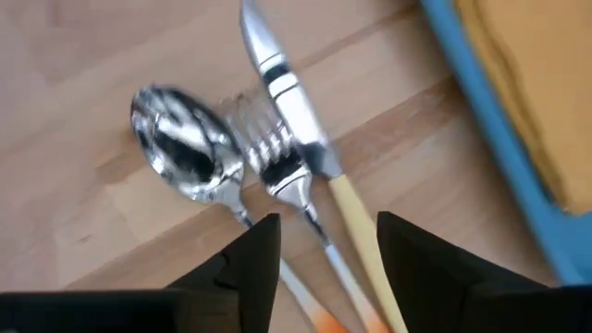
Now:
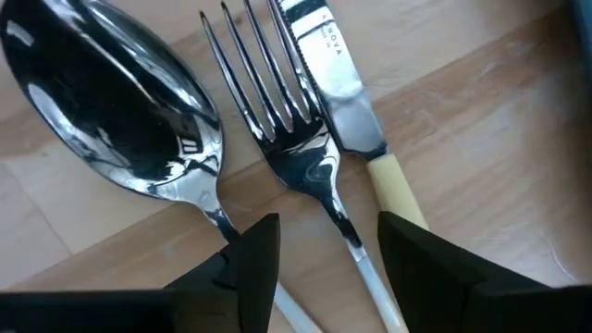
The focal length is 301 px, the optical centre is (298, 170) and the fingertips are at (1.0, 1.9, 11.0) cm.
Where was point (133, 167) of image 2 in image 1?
[190, 181]
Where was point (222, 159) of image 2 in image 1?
[243, 174]
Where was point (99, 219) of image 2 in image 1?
[162, 218]
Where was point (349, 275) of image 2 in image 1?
[323, 262]
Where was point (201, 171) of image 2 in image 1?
[230, 181]
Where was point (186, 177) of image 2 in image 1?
[221, 185]
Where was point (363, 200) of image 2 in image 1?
[329, 207]
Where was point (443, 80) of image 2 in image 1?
[381, 124]
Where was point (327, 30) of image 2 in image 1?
[298, 93]
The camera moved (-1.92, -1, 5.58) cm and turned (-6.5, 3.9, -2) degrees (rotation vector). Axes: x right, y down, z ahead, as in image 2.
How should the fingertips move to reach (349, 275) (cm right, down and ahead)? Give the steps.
In image 1: (323, 262)
Lens distortion: small
Corrected for the turn = (323, 262) rotated by (6.5, -3.9, 2) degrees = (299, 226)
Parallax in x = 299 - 349 = -50 px
Pixels from centre = 299 - 298 = 1 px
Depth = (focal length · move right - pixels from centre · move ahead) / parallax = (301 · (-1.92) - 1 · 5.58) / (-50) = (-577.92 - 5.58) / (-50) = -583.5 / (-50) = 11.7 cm
Right of the camera = (x - centre x) · depth / focal length = (349 - 298) · 11.7 / 301 = 2.0 cm
Down from the camera = (y - centre y) · depth / focal length = (275 - 170) · 11.7 / 301 = 4.1 cm
Offset = (right, down, depth) - fingertips = (2.0, 4.1, 11.7) - (1.0, 1.9, 11.0) = (1.0, 2.2, 0.7) cm
Would closing now pinch that exact spot? no
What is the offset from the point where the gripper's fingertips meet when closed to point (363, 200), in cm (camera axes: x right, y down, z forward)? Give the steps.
In image 1: (329, 207)
Lens distortion: small
Corrected for the turn = (329, 207) rotated by (6.5, -3.9, 2) degrees = (308, 173)
Parallax in x = 308 - 363 = -55 px
Pixels from centre = 308 - 298 = 10 px
Depth = (focal length · move right - pixels from centre · move ahead) / parallax = (301 · (-1.92) - 10 · 5.58) / (-55) = (-577.92 - 55.8) / (-55) = -633.72 / (-55) = 11.5 cm
Right of the camera = (x - centre x) · depth / focal length = (363 - 298) · 11.5 / 301 = 2.5 cm
Down from the camera = (y - centre y) · depth / focal length = (200 - 170) · 11.5 / 301 = 1.1 cm
Offset = (right, down, depth) - fingertips = (2.5, 1.1, 11.5) - (1.0, 1.9, 11.0) = (1.5, -0.8, 0.5) cm
Would closing now pinch that exact spot? maybe
